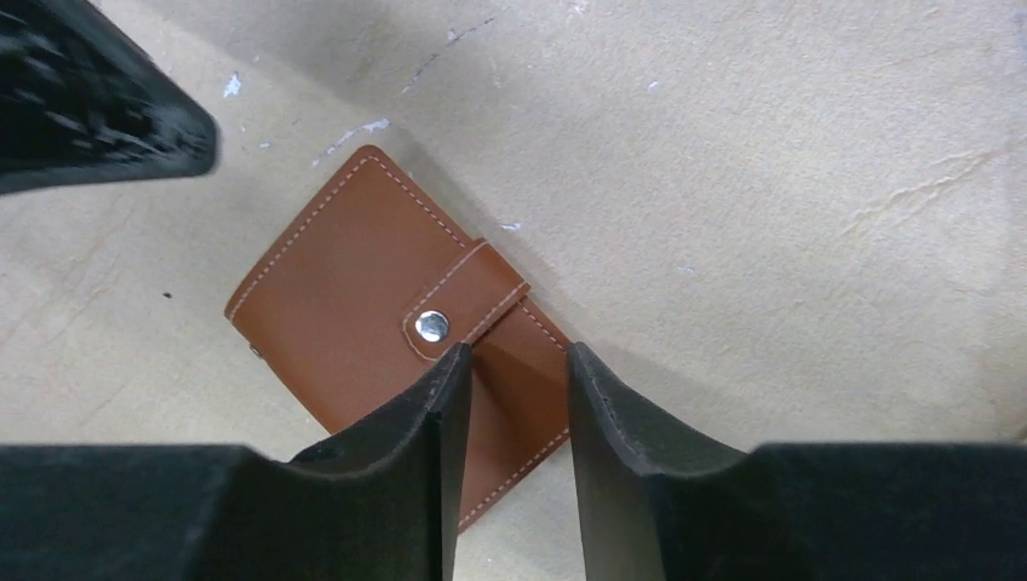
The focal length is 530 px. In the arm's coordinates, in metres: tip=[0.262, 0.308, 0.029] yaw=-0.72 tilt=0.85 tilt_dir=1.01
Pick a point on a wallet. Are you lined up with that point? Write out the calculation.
Wallet: pixel (372, 289)
Spot straight below the gripper: (522, 348)
Gap right in the image ≈ -0.047 m
Gap up in the image ≈ 0.017 m
Image right, in the arm's axes = (cos(yaw), sin(yaw)) = (cos(-0.72), sin(-0.72)) = (0.752, -0.659)
Image up, in the arm's axes = (-sin(yaw), cos(yaw)) = (0.659, 0.752)
Move = gap right × image right + gap up × image up = -0.047 × (0.752, -0.659) + 0.017 × (0.659, 0.752) = (-0.024, 0.044) m
Target = tip + move = (0.262, 0.308) + (-0.024, 0.044) = (0.238, 0.352) m
Length of the move = √((-0.024)² + 0.044²) = 0.050 m
Lined up (within 0.02 m)? 0.050 ≥ 0.02, so no
